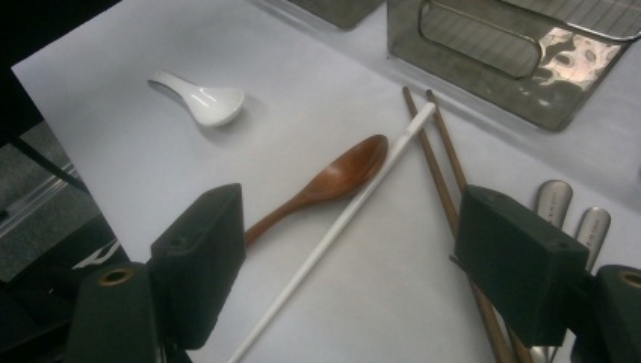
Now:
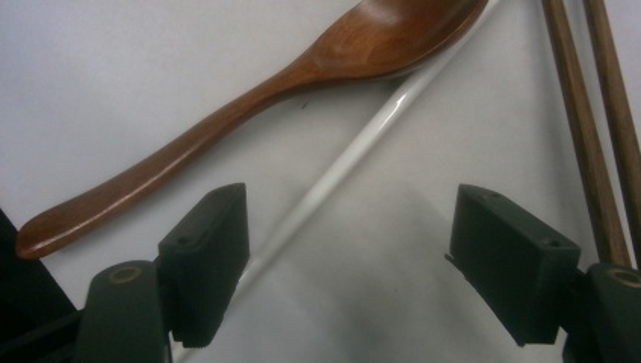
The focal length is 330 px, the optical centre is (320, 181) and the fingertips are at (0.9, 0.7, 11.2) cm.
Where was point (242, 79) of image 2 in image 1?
[271, 206]
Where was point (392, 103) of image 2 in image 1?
[347, 210]
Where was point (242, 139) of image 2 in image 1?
[271, 237]
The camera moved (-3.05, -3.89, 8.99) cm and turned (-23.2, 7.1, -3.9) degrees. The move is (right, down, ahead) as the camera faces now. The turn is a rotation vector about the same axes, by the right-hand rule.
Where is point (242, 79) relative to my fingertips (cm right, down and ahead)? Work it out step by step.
Match in image 1: (271, 206)
Lens distortion: small
Without the rotation = (271, 206) rotated by (23.2, -7.1, 3.9) degrees = (227, 62)
Disparity in y = 62 − 79 = -17 px
Pixels from centre = 62 − 181 = -119 px
Depth = (focal length × move down − pixels from centre × move ahead) ÷ disparity = (330 × (-3.89) − (-119) × 8.99) ÷ (-17) = (-1283.7 − (-1069.81)) ÷ (-17) = -213.89 ÷ (-17) = 12.6 cm
Right of the camera = (x − centre x) × depth ÷ focal length = (242 − 320) × 12.6 ÷ 330 = -3.0 cm
Down from the camera = (y − centre y) × depth ÷ focal length = (79 − 181) × 12.6 ÷ 330 = -3.9 cm
Offset = (right, down, depth) − fingertips = (-3.0, -3.9, 12.6) − (0.9, 0.7, 11.2) = (-3.9, -4.6, 1.4) cm
Is that point where the fingertips would close? no
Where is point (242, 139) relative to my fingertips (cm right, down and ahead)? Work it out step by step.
Match in image 1: (271, 237)
Lens distortion: small
Without the rotation = (271, 237) rotated by (23.2, -7.1, 3.9) degrees = (227, 96)
Disparity in y = 96 − 139 = -43 px
Pixels from centre = 96 − 181 = -85 px
Depth = (focal length × move down − pixels from centre × move ahead) ÷ disparity = (330 × (-3.89) − (-85) × 8.99) ÷ (-43) = (-1283.7 − (-764.15)) ÷ (-43) = -519.55 ÷ (-43) = 12.1 cm
Right of the camera = (x − centre x) × depth ÷ focal length = (242 − 320) × 12.1 ÷ 330 = -2.9 cm
Down from the camera = (y − centre y) × depth ÷ focal length = (139 − 181) × 12.1 ÷ 330 = -1.5 cm
Offset = (right, down, depth) − fingertips = (-2.9, -1.5, 12.1) − (0.9, 0.7, 11.2) = (-3.8, -2.2, 0.9) cm
Is that point where the fingertips would close? no
